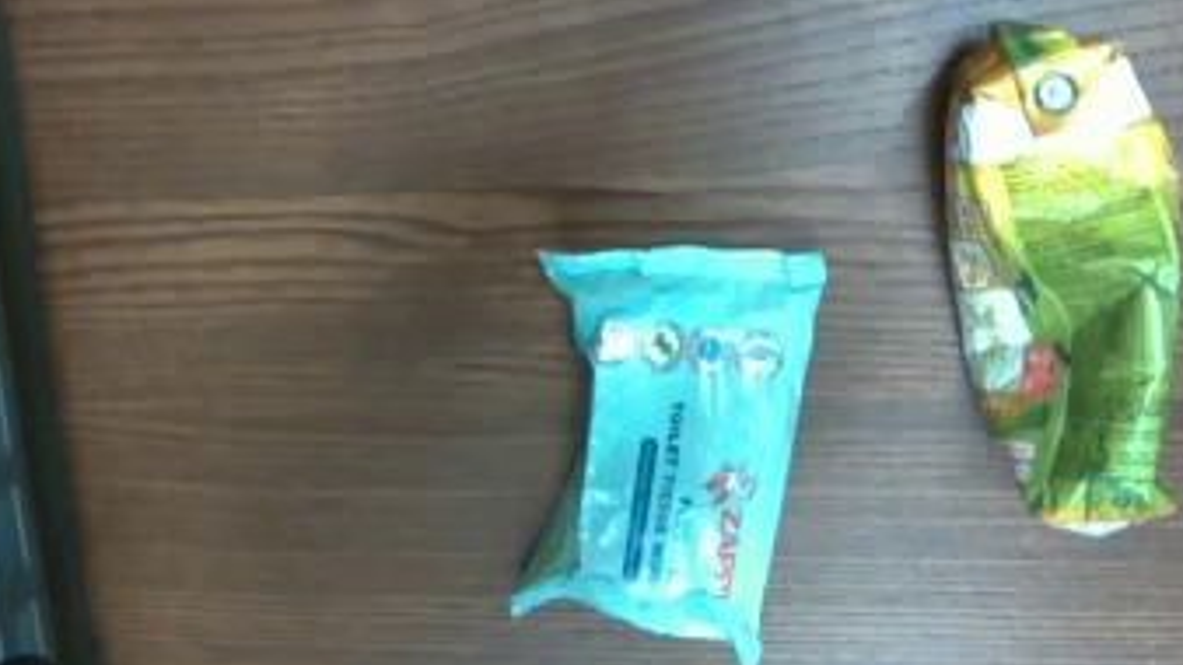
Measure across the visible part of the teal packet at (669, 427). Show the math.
True size ≈ 12.4 cm
Opposite edges: (653, 630), (684, 247)
Size in the image = √((684 − 653)² + (630 − 247)²) = 384 px
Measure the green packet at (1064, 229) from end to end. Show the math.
True size ≈ 12.9 cm
Opposite edges: (1064, 33), (1064, 526)
Size in the image = 526 − 33 = 493 px
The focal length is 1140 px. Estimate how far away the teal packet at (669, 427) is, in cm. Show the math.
Depth = focal length × true size / size in the image = 1140 × 12.4 / 384 = 36.8 cm
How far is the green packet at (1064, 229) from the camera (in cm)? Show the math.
Depth = focal length × true size / size in the image = 1140 × 12.9 / 493 = 29.8 cm
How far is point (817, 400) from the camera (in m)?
0.36
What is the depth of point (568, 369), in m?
0.37
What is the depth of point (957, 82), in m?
0.31
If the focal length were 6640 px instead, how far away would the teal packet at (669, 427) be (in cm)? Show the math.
Depth = focal length × true size / size in the image = 6640 × 12.4 / 384 = 214.4 cm
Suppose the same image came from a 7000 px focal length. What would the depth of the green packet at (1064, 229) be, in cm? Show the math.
Depth = focal length × true size / size in the image = 7000 × 12.9 / 493 = 183.2 cm
